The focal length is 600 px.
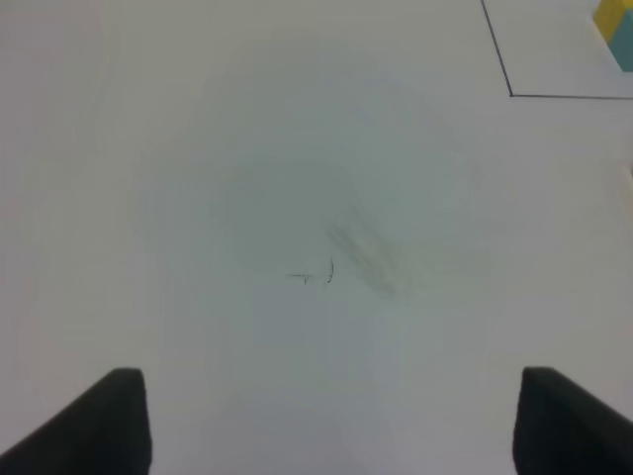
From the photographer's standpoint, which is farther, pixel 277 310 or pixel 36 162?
pixel 36 162

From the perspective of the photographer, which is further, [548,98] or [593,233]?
[548,98]

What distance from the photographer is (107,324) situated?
373 millimetres

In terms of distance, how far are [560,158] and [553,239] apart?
0.078 metres

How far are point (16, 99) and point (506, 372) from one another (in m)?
0.411

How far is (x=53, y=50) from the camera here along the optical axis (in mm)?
507

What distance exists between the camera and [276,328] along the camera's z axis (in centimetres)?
37.7

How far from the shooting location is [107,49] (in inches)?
20.10

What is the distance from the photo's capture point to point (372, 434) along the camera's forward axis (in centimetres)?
34.3

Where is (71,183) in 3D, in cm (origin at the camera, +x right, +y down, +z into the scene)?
(-17.3, -3.6, 43.1)

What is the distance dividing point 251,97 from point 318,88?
56 millimetres

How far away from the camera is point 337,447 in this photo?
33.8cm

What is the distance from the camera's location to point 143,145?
0.454 meters

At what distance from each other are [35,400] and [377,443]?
196 millimetres

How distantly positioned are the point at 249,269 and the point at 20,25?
318mm

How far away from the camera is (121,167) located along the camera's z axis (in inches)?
17.37

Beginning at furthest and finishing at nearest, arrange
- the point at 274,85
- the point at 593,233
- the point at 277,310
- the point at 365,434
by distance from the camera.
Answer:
the point at 274,85 > the point at 593,233 > the point at 277,310 > the point at 365,434

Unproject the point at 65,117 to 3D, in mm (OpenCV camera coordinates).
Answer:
(-192, -90, 466)

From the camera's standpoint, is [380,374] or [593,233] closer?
[380,374]

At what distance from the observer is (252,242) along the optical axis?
1.348 feet

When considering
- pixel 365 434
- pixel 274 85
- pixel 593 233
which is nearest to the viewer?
pixel 365 434

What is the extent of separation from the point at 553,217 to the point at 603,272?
51 millimetres

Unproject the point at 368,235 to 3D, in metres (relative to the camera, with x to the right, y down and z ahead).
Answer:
(0.037, 0.001, 0.419)
